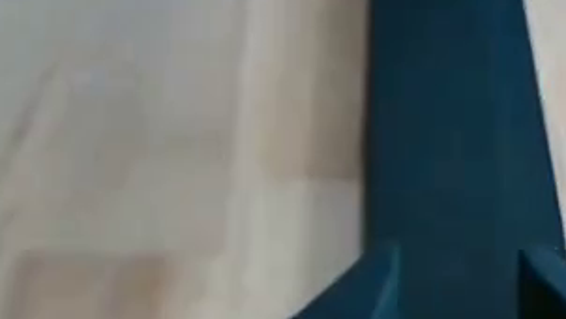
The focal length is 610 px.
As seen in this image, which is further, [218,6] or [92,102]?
[218,6]

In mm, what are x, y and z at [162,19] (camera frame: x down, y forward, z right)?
(-40, 184, -33)

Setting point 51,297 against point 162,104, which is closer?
point 51,297

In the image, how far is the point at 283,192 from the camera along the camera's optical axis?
154mm

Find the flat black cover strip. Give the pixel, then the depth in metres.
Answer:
(443, 74), 0.175 metres

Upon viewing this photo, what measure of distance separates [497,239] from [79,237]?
0.10 meters

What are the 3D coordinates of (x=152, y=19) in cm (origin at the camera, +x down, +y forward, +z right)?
(-4.0, 18.4, -3.6)

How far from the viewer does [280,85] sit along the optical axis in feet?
0.57

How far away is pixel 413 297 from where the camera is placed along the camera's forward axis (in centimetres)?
13.9

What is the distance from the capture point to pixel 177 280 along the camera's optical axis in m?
0.14

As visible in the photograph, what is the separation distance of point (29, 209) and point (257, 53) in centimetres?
7.0

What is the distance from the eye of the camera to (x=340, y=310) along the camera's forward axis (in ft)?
0.26

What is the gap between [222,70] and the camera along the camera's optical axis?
0.573 feet

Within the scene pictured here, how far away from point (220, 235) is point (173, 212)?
12 millimetres

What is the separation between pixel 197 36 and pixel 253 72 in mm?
20

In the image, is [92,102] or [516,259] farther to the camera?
[92,102]

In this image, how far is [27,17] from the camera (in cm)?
18.2

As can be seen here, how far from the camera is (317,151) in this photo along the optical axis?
0.16 metres
